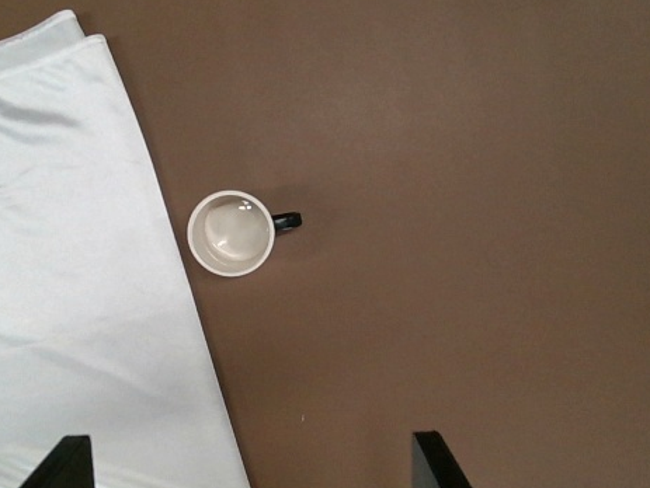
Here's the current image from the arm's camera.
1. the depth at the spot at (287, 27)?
65.1 centimeters.
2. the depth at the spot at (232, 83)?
65.6 centimeters.
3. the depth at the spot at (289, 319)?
69.3 centimeters.
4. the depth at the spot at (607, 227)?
69.8 centimeters.
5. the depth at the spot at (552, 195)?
69.0 centimeters.
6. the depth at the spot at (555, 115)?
67.9 centimeters.
